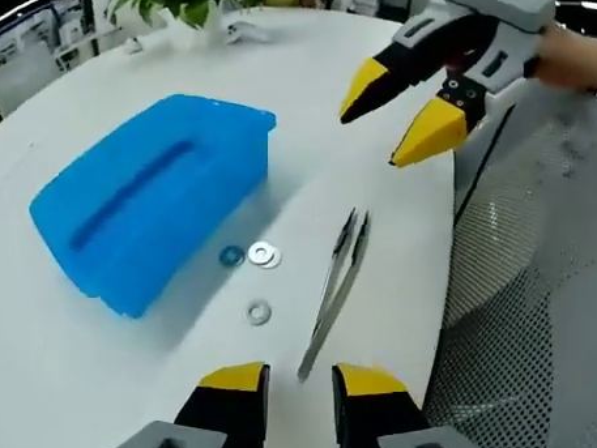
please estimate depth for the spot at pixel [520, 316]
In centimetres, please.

The depth is 12.7 cm.

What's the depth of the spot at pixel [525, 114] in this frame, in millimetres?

The depth is 192 mm.

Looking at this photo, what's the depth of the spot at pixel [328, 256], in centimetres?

Looks like 17.8 cm.

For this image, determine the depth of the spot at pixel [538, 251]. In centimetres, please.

About 13.9 cm.

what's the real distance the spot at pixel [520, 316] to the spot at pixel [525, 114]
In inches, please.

About 8.0 in apart.

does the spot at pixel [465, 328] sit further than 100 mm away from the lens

yes

